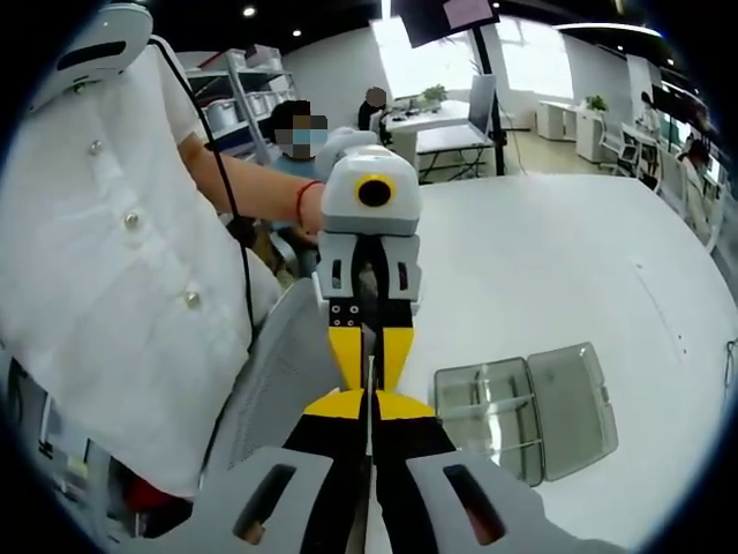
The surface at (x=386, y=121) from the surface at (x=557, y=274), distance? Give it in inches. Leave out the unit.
92.3
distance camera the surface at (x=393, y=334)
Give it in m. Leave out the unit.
0.152
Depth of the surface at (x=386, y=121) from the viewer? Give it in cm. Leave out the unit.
206.2
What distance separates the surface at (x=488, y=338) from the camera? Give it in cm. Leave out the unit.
31.8
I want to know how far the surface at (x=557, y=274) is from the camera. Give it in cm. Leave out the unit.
35.2
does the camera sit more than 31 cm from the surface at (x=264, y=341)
No.
